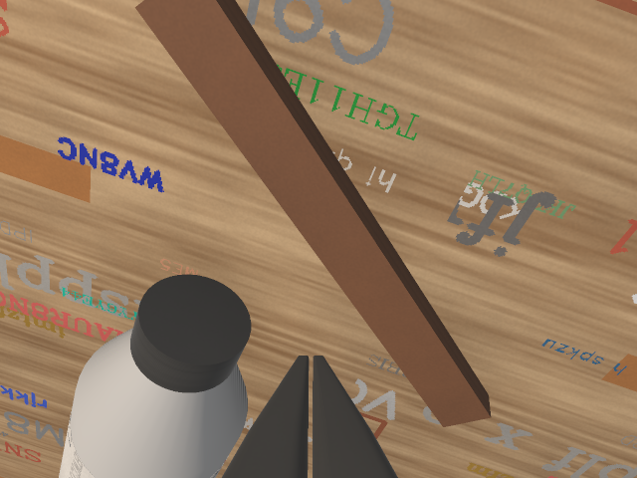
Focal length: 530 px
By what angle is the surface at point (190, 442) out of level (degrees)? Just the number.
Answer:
44
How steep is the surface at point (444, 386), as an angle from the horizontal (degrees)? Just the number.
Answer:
0
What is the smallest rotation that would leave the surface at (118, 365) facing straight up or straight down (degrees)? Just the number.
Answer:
63
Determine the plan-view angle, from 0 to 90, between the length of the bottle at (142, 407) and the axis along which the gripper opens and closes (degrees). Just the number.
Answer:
68
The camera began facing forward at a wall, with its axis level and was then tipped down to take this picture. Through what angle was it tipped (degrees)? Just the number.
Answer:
52
